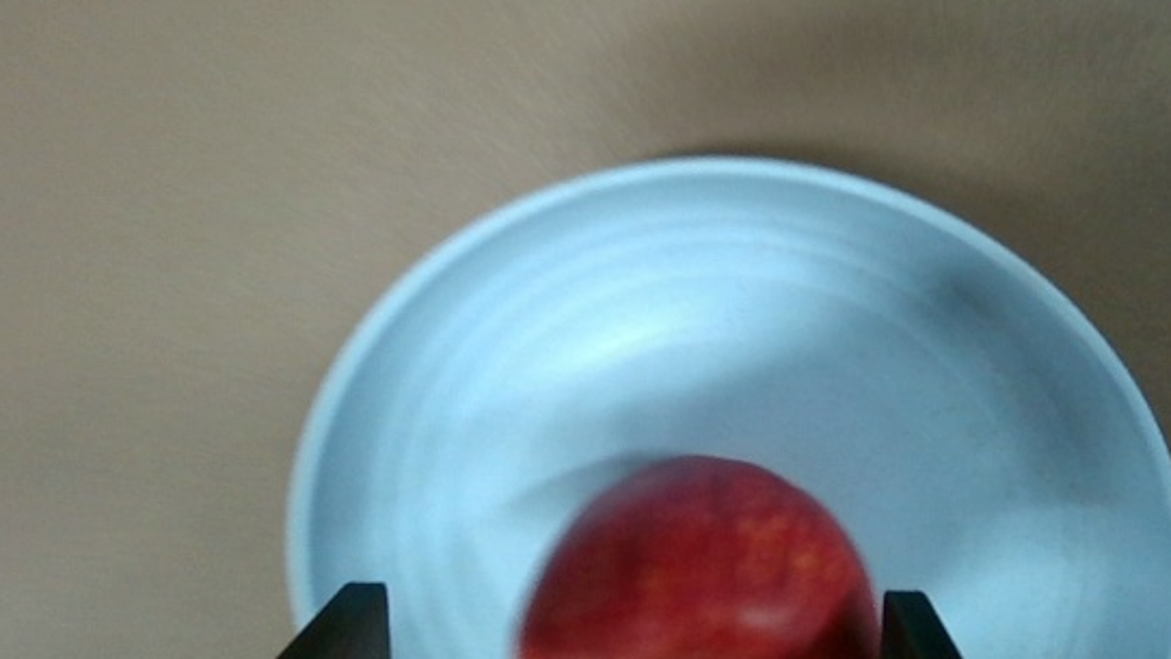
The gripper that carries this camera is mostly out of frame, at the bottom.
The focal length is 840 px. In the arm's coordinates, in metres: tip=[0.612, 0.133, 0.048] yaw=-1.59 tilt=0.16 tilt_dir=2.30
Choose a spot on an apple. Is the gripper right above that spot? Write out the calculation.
Apple: pixel (698, 657)
Where the gripper would land: (637, 638)
Error right in the image ≈ 0.015 m
Error up in the image ≈ 0.008 m (measured in the arm's xy plane; from this camera angle, the point appears below the landing spot)
Image right, in the arm's axes = (cos(yaw), sin(yaw)) = (cos(-1.59), sin(-1.59)) = (-0.019, -1.000)
Image up, in the arm's axes = (-sin(yaw), cos(yaw)) = (1.000, -0.019)
Move = error right × image right + error up × image up = 0.015 × (-0.019, -1.000) + 0.008 × (1.000, -0.019) = (0.008, -0.015) m
New position = tip + move = (0.612, 0.133) + (0.008, -0.015) = (0.620, 0.118) m
Distance to move = √(0.008² + (-0.015)²) = 0.017 m
Lined up (within 0.02 m)? 0.017 < 0.02, so yes
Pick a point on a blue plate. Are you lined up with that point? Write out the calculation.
Blue plate: pixel (796, 318)
Where the gripper would land: (637, 638)
Error right in the image ≈ 0.031 m
Error up in the image ≈ 0.056 m
Image right, in the arm's axes = (cos(yaw), sin(yaw)) = (cos(-1.59), sin(-1.59)) = (-0.019, -1.000)
Image up, in the arm's axes = (-sin(yaw), cos(yaw)) = (1.000, -0.019)
Move = error right × image right + error up × image up = 0.031 × (-0.019, -1.000) + 0.056 × (1.000, -0.019) = (0.055, -0.032) m
New position = tip + move = (0.612, 0.133) + (0.055, -0.032) = (0.667, 0.101) m
Distance to move = √(0.055² + (-0.032)²) = 0.064 m
Lined up (within 0.02 m)? 0.064 ≥ 0.02, so no
